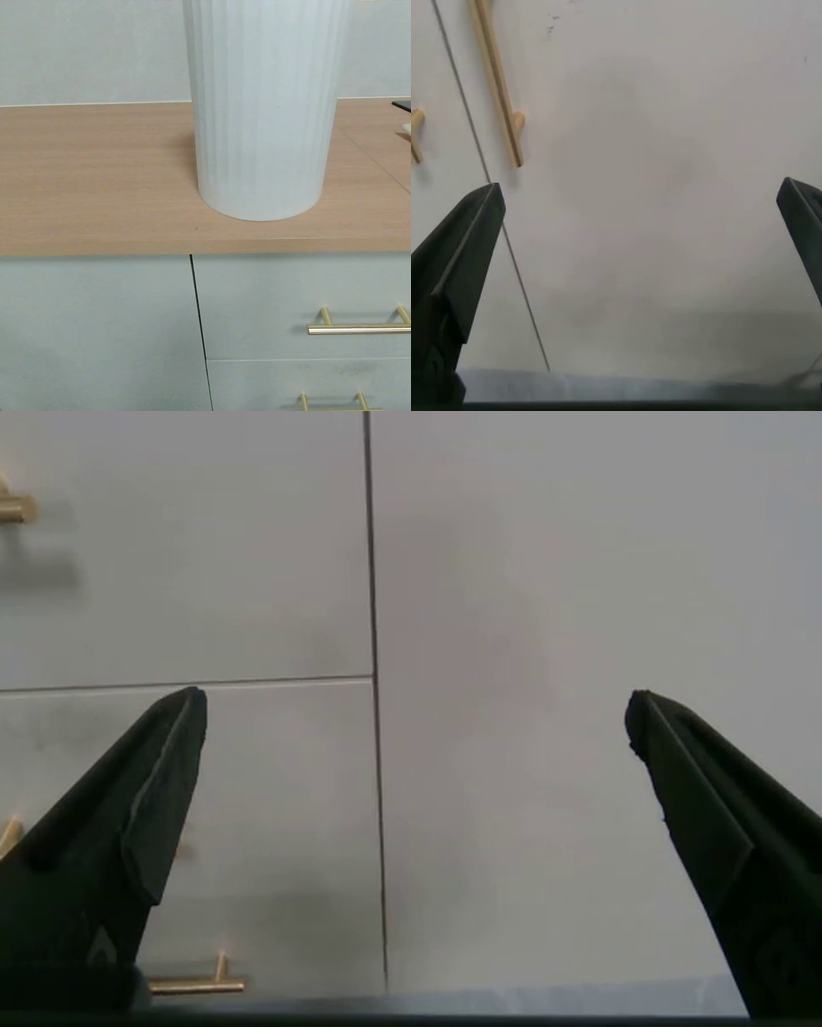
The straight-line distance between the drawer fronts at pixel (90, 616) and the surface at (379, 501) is 13.3 centimeters.
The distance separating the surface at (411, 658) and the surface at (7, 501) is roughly 16.8 centimeters.
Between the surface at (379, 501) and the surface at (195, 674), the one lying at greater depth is the surface at (195, 674).
